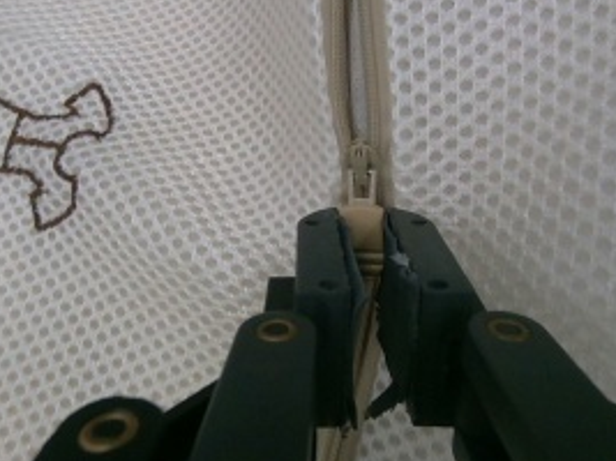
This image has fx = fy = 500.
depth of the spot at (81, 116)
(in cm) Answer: 16.3
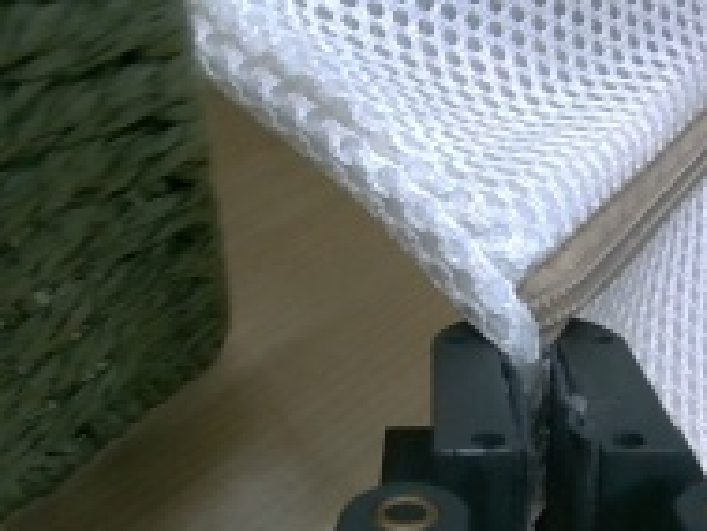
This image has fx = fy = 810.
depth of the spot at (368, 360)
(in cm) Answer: 17.0
